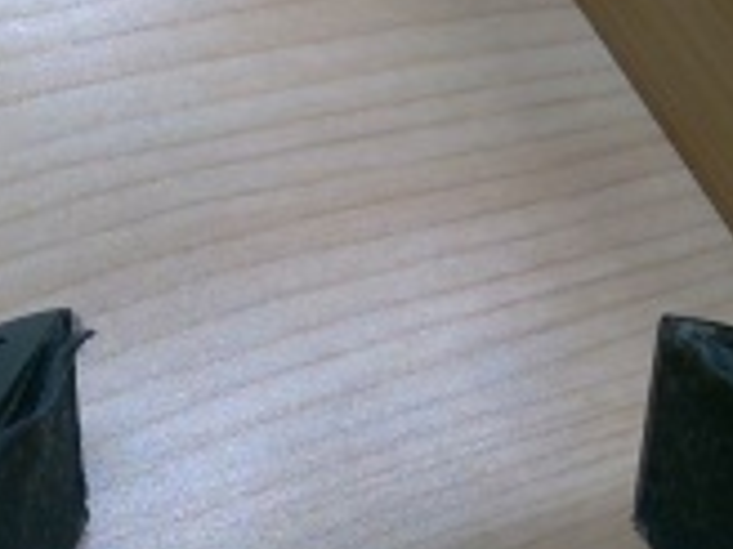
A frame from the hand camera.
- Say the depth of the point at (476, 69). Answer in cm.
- 16 cm.
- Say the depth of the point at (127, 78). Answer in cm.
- 14 cm.
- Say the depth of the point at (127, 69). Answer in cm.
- 14 cm.
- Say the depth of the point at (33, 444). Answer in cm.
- 7 cm.
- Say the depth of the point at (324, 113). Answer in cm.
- 15 cm.
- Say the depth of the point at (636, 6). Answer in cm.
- 16 cm.
